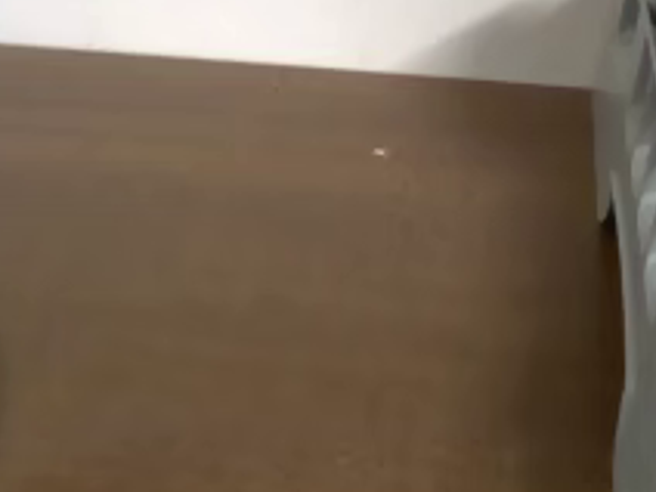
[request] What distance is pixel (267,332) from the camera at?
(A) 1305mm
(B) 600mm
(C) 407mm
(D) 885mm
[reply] (C) 407mm
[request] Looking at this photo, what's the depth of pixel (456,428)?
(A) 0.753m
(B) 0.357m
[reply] (B) 0.357m
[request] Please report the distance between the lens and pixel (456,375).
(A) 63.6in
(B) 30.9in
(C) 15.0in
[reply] (C) 15.0in
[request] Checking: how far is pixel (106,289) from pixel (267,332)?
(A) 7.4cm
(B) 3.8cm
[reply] (A) 7.4cm
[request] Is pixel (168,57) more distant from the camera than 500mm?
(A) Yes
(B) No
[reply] (A) Yes
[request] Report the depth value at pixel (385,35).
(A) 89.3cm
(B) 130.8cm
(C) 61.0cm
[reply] (C) 61.0cm
